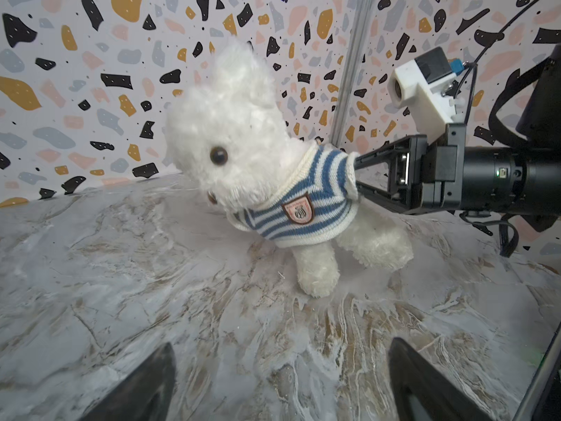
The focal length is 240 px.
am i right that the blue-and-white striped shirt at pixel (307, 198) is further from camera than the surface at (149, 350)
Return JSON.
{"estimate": false}
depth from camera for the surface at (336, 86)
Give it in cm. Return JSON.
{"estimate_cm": 83.8}
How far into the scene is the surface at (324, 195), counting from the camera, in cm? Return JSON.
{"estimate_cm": 25.0}
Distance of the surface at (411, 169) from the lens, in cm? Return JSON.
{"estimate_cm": 22.1}
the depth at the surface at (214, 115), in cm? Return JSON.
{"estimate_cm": 20.8}
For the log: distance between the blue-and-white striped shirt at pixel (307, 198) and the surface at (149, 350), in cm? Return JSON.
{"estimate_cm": 26.6}
